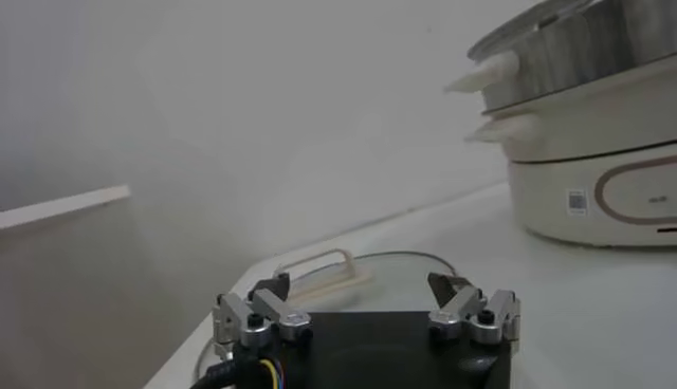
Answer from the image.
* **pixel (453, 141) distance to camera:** 26.9 inches
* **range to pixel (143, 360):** 30.9 inches
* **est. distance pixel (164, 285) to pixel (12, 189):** 14.7 inches
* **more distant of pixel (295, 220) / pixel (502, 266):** pixel (295, 220)
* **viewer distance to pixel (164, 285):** 29.7 inches
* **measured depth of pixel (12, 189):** 28.7 inches
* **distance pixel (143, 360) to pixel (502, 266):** 31.7 inches
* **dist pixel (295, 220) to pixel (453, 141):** 13.9 inches
